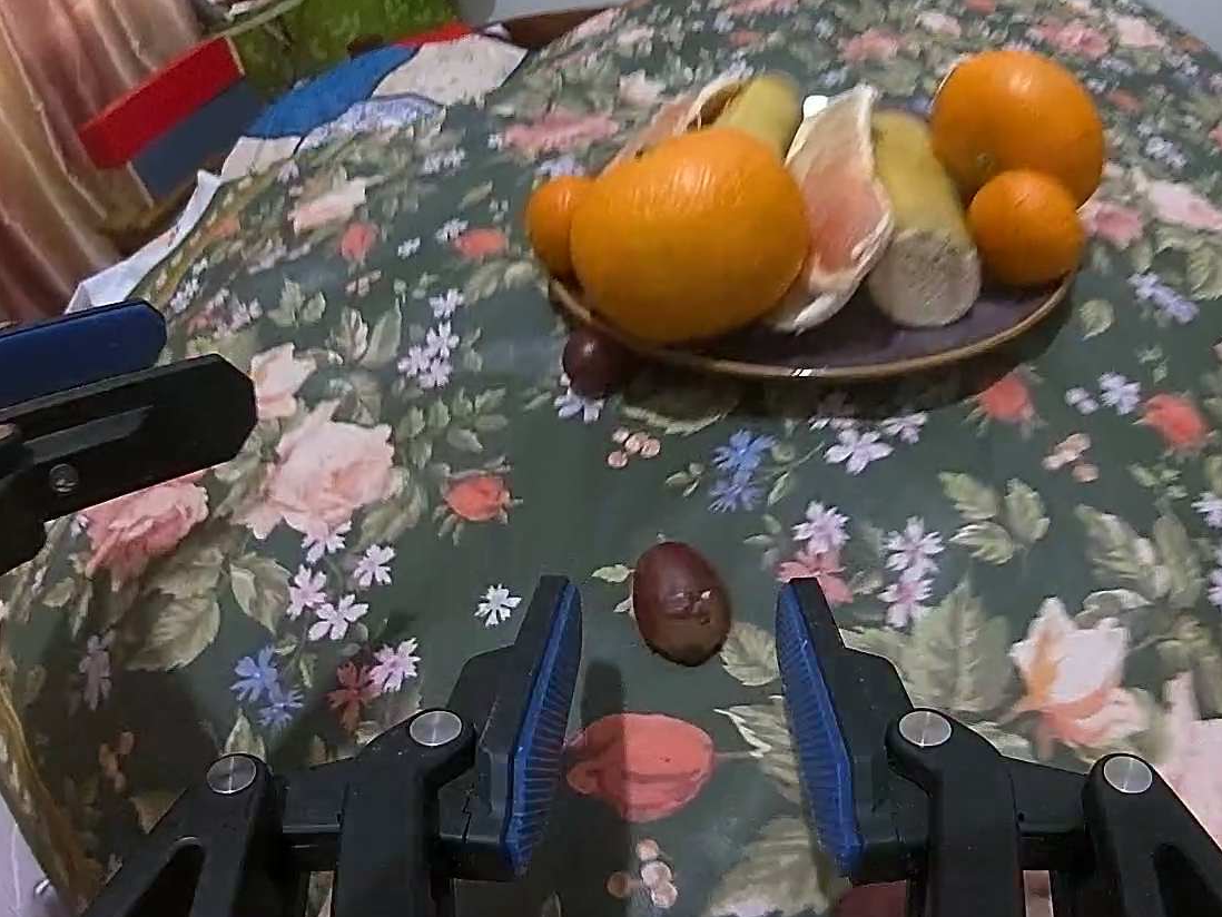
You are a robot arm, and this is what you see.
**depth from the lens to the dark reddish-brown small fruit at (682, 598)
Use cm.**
14.7

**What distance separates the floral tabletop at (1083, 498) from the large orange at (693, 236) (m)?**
0.120

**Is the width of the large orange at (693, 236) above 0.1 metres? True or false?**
false

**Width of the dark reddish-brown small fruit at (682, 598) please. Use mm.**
21

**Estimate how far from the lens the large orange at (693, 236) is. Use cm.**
16.1

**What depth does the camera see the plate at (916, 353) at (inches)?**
7.0

